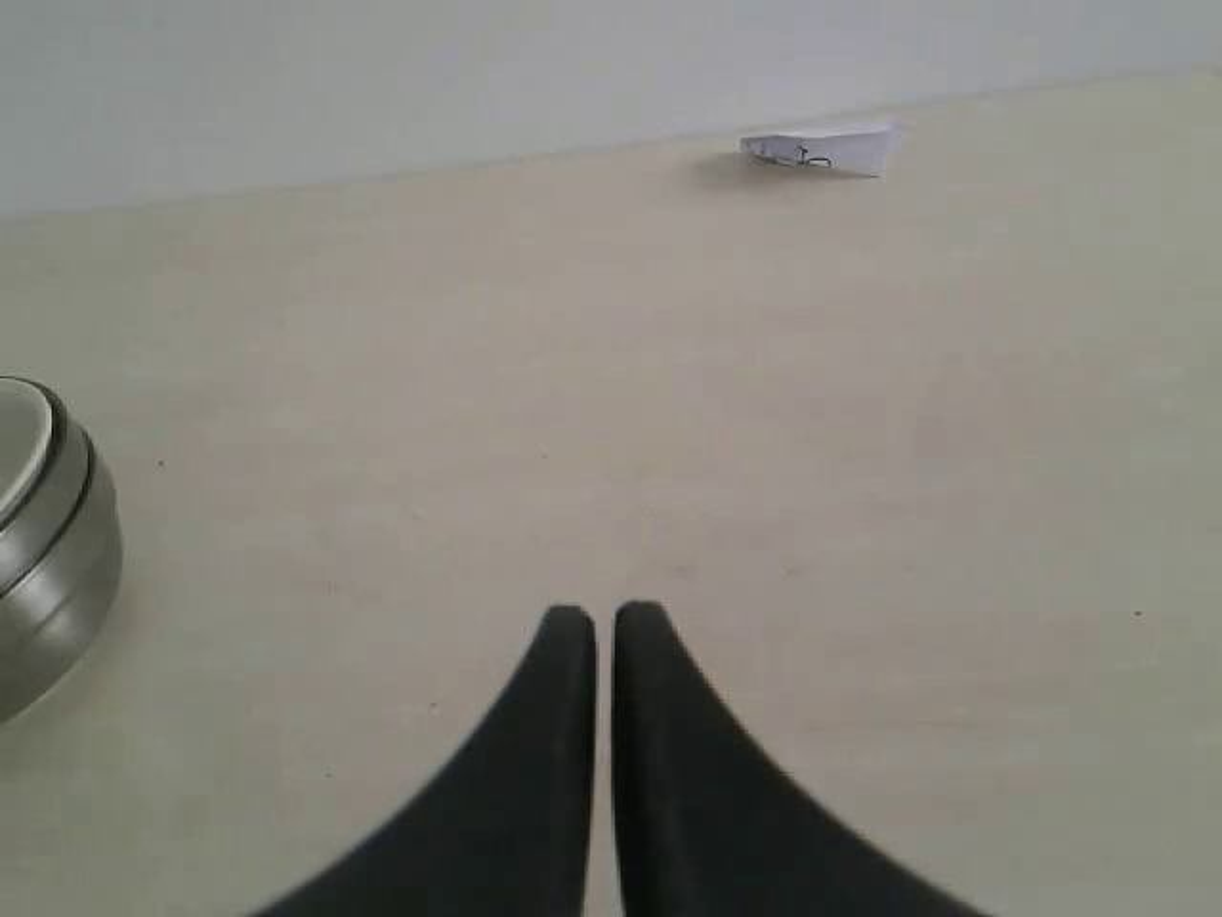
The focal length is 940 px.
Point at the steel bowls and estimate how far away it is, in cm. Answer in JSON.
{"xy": [48, 554], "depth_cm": 31.2}
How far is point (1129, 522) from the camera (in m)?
0.334
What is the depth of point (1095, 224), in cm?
48.9
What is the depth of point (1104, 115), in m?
0.588
